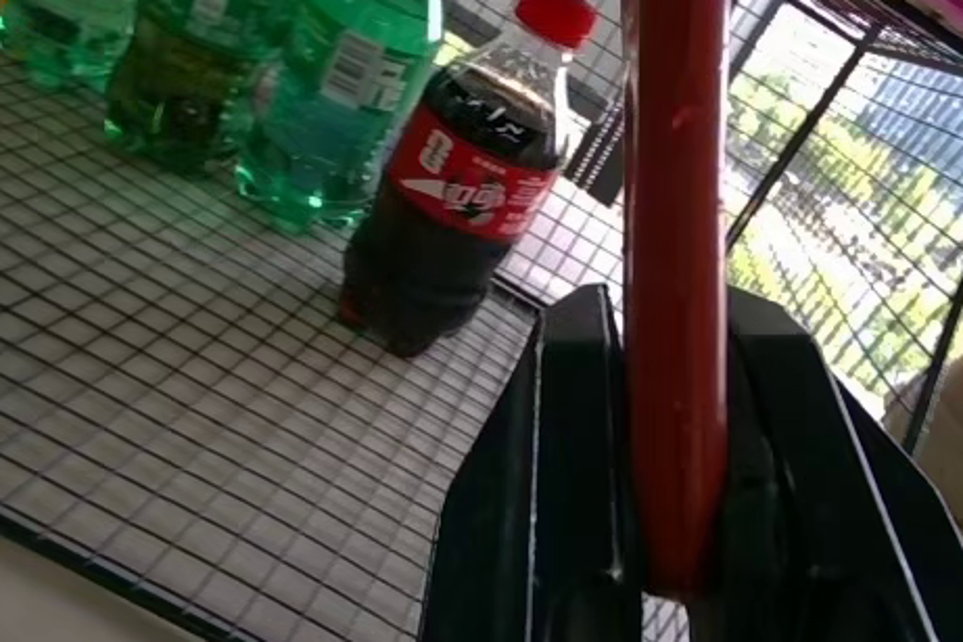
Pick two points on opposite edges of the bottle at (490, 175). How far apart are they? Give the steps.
Physical size ≈ 5.8 cm
Opposite edges: (403, 129), (540, 201)
Size in the image = sqrt((540 - 403)^2 + (201 - 129)^2) = 155 px
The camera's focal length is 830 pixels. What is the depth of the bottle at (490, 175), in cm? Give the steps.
Distance = focal length * physical size / size in the image = 830 * 5.8 / 155 = 31.1 cm
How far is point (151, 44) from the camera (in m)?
0.325
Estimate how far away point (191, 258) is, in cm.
31.5
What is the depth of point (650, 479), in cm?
6.4
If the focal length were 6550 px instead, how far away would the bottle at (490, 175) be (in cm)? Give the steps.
Distance = focal length * physical size / size in the image = 6550 * 5.8 / 155 = 245.1 cm
